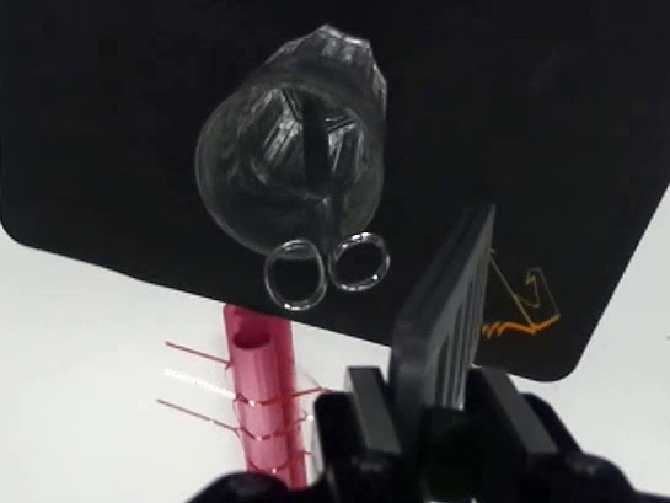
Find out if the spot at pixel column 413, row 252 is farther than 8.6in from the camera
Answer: Yes.
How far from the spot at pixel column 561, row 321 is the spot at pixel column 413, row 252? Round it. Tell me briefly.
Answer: I'd say 4in.
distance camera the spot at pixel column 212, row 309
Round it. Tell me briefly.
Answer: It's 21in away.
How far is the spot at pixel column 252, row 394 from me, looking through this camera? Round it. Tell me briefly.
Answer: 21in, roughly.
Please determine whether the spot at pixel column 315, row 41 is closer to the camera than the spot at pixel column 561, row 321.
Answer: Yes.
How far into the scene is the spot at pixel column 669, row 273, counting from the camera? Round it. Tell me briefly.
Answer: About 19in from the camera.
